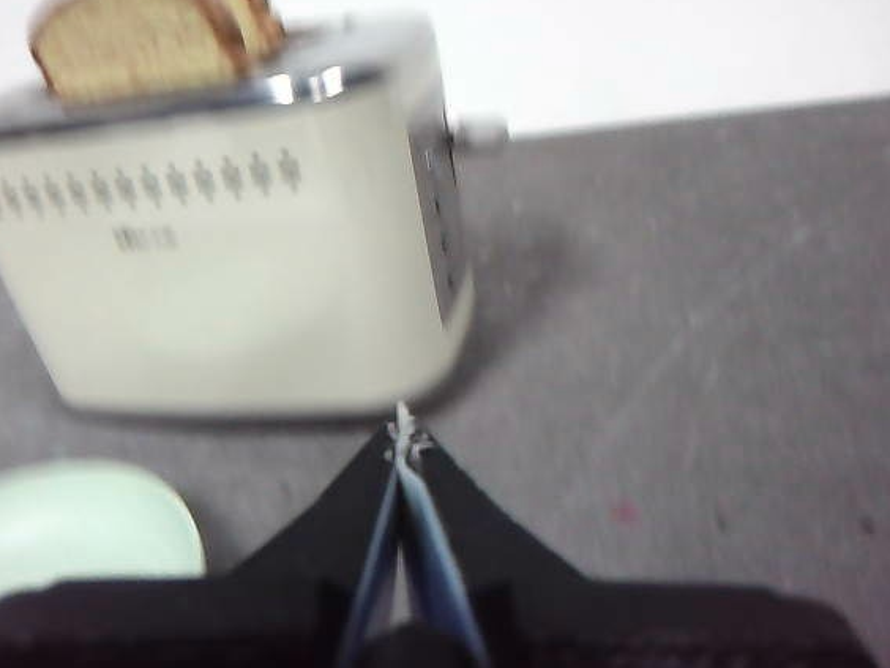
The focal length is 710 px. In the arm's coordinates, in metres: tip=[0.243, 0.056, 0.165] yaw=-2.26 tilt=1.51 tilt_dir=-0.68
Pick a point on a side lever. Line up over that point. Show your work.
Side lever: pixel (483, 127)
Spot straight below the gripper: below the image
Error right in the image ≈ 0.043 m
Error up in the image ≈ 0.271 m
Image right, in the arm's axes = (cos(yaw), sin(yaw)) = (cos(-2.26), sin(-2.26)) = (-0.636, -0.772)
Image up, in the arm's axes = (-sin(yaw), cos(yaw)) = (0.772, -0.636)
Move = error right × image right + error up × image up = 0.043 × (-0.636, -0.772) + 0.271 × (0.772, -0.636) = (0.182, -0.206) m
Goal = tip + move = (0.243, 0.056) + (0.182, -0.206) = (0.425, -0.150) m
Length of the move = √(0.182² + (-0.206)²) = 0.275 m
Lined up before the move (within 0.02 m)? 0.275 ≥ 0.02, so no
